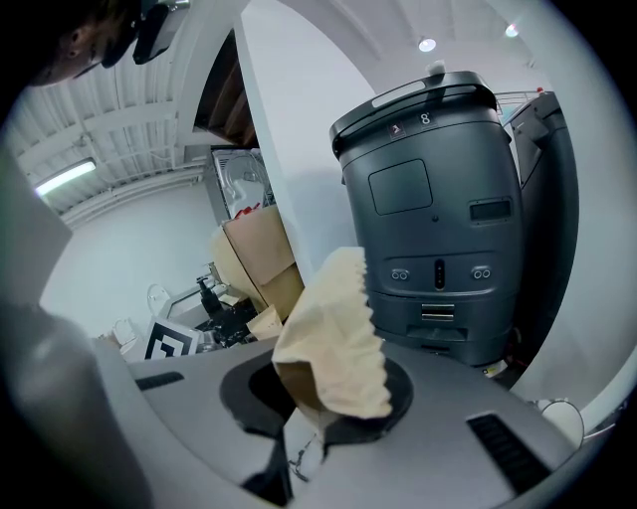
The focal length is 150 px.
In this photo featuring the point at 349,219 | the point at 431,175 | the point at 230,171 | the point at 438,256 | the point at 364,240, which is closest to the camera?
the point at 431,175

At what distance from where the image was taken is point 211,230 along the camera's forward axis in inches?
96.03

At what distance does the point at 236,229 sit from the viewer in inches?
18.81

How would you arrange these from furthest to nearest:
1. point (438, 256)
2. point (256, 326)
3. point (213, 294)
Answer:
point (213, 294) > point (438, 256) > point (256, 326)

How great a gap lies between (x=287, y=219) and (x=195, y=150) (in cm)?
256.2

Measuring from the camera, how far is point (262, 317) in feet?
0.636

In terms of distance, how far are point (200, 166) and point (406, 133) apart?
306.4 cm

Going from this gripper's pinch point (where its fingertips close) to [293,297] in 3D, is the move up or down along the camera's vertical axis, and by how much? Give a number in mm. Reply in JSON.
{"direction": "down", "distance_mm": 141}

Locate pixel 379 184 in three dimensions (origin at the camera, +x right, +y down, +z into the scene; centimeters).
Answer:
(16.6, -19.7, 37.7)

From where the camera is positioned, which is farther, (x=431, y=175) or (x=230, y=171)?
(x=230, y=171)

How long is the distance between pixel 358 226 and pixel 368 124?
31.5cm

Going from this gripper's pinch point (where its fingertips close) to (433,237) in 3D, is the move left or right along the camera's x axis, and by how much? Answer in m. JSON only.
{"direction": "right", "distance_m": 0.302}

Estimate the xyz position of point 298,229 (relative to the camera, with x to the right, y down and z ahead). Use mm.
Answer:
(-80, -97, 545)

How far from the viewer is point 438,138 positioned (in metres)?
0.243

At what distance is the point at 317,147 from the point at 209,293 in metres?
0.801

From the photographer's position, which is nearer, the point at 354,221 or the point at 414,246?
the point at 414,246

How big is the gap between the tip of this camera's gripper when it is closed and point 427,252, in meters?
0.394

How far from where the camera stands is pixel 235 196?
1.146 m

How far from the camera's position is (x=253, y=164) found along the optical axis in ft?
4.112

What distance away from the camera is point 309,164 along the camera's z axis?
57.5 cm

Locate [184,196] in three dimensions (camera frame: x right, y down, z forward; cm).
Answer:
(-248.2, -108.6, 209.2)

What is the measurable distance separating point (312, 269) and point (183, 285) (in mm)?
2767

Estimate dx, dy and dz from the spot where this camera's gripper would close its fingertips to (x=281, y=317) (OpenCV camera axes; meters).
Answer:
(-0.166, 0.225, 0.523)

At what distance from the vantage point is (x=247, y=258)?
1.647 feet

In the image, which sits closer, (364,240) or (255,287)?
(364,240)

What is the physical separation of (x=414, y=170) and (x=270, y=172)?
49.6 centimetres

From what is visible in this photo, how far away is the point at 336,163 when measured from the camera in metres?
0.715
